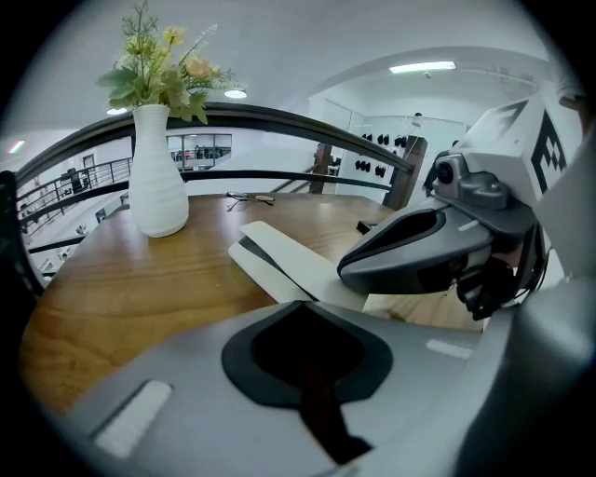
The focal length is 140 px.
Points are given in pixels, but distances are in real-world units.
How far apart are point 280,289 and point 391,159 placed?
1.023 meters

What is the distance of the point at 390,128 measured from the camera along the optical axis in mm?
2424

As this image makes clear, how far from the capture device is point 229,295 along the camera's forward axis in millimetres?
125

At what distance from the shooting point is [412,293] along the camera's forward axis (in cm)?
7.4

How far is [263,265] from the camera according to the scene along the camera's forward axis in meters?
0.150

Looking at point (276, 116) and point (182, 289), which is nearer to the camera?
point (182, 289)

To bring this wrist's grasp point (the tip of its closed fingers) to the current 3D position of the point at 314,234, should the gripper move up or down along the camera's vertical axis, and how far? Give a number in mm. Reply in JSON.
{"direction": "up", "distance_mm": 54}

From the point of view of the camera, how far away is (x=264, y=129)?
404 millimetres

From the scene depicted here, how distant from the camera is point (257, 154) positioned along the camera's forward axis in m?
1.858

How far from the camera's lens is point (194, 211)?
26.7 cm

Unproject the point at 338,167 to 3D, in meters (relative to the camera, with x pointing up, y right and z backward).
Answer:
(1.881, 1.072, -3.617)

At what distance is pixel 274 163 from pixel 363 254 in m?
2.220

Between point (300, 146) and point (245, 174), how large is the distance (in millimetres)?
2861

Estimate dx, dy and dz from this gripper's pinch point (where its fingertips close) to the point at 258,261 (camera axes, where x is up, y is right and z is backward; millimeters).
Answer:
(23, -55, -43)

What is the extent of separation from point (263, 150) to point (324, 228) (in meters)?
2.099

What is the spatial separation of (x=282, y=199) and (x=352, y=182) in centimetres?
51.0

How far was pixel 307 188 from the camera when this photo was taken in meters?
2.199

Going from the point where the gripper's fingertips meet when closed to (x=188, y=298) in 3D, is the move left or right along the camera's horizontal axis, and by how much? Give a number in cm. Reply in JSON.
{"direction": "left", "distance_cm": 11.9}

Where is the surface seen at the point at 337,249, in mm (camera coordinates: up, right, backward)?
(-25, 63, -228)

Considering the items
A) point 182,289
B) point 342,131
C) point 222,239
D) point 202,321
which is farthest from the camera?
point 342,131

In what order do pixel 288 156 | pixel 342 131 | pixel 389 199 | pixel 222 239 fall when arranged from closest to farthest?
1. pixel 222 239
2. pixel 342 131
3. pixel 389 199
4. pixel 288 156

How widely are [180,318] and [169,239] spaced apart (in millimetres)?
145

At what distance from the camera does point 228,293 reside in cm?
12.7

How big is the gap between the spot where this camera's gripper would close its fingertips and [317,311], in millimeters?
23

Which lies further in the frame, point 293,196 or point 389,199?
point 389,199

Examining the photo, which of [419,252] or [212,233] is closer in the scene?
[419,252]

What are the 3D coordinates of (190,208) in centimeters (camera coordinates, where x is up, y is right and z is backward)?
(6.1, -25.7, -27.6)
